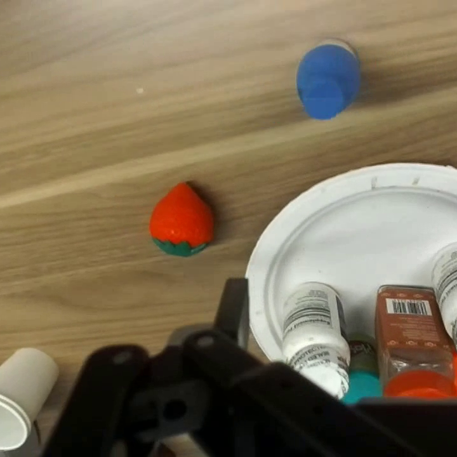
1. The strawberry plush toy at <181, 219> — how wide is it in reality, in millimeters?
42
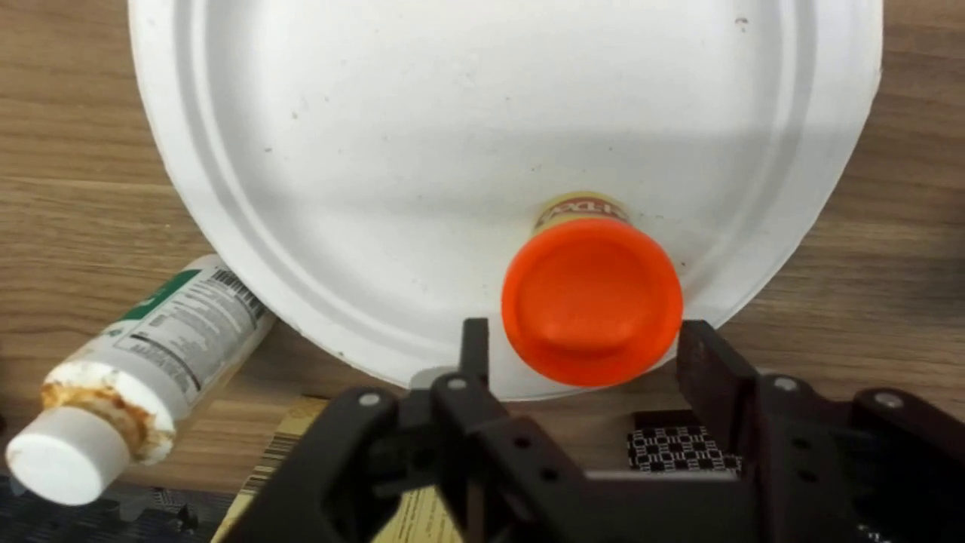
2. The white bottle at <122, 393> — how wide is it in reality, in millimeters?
39
